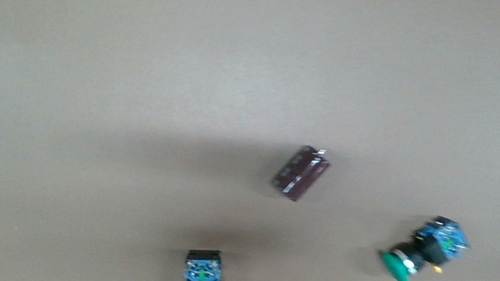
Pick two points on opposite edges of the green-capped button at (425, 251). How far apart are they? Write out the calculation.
Real size ~ 8.2 cm
Endpoints: (391, 274), (461, 228)
Size in the image = sqrt((461 - 391)**2 + (274 - 228)**2) = 84 px
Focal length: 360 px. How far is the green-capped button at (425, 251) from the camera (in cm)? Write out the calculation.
Distance from the camera = focal length * real size / size in the image = 360 * 8.2 / 84 = 35.1 cm
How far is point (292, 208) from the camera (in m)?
0.372
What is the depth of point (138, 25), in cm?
33.4
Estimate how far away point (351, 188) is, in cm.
36.9
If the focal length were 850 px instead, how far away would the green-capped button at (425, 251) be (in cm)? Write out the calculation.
Distance from the camera = focal length * real size / size in the image = 850 * 8.2 / 84 = 83.0 cm
